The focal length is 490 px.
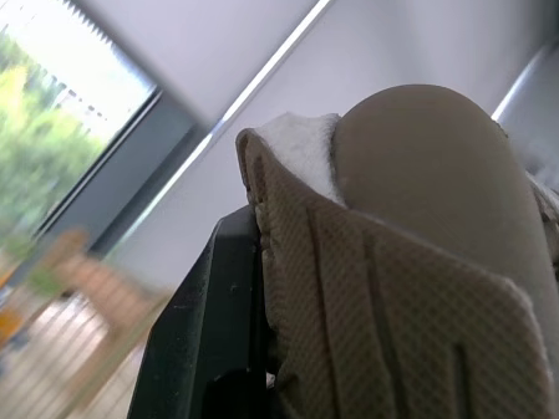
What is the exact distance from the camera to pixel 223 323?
64 millimetres

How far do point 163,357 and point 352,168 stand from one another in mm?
36

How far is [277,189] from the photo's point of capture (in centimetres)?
6.7

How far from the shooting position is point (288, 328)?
0.207 feet

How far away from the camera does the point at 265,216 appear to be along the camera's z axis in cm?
7.3

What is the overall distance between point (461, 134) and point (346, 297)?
0.104 feet

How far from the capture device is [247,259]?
74 millimetres

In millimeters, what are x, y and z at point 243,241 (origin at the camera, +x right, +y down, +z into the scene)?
(-6, 5, 77)

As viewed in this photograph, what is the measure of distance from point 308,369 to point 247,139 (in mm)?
36

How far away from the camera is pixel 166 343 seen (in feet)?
0.207

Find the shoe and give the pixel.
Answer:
[415, 296]

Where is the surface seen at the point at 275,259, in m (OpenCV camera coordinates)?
(-0.001, 0.007, 0.067)

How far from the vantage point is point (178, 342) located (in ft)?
0.207

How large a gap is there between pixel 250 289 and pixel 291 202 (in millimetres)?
14

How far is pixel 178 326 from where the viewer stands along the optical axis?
65 mm
